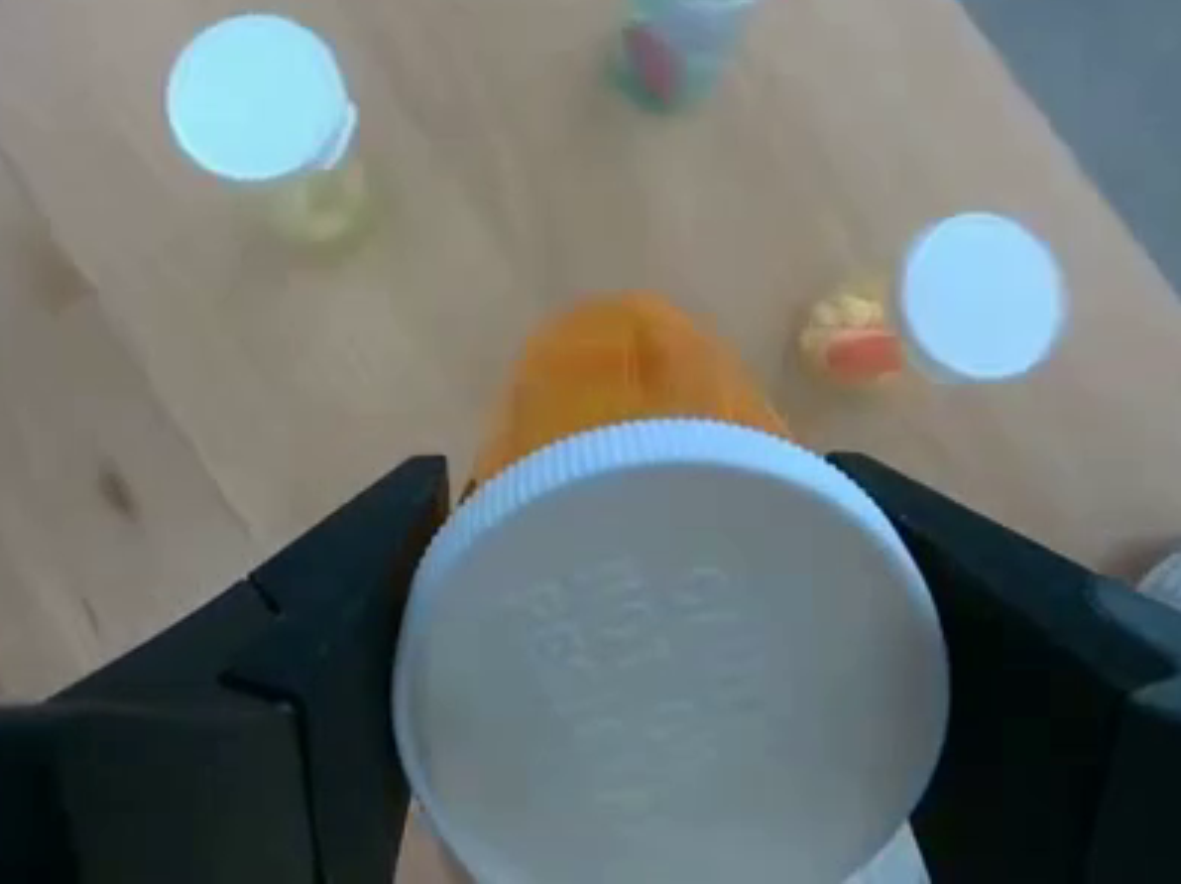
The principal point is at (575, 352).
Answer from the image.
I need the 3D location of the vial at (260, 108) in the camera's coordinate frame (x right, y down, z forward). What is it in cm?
[-4.5, -3.4, 14.1]

